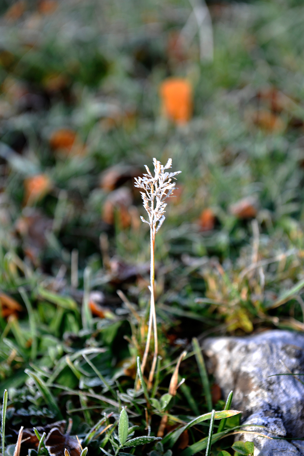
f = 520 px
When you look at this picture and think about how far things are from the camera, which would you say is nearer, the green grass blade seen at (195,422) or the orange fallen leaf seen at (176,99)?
the green grass blade
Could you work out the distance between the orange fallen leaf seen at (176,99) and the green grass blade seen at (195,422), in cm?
29.1 cm
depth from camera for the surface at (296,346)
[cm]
23.1 cm
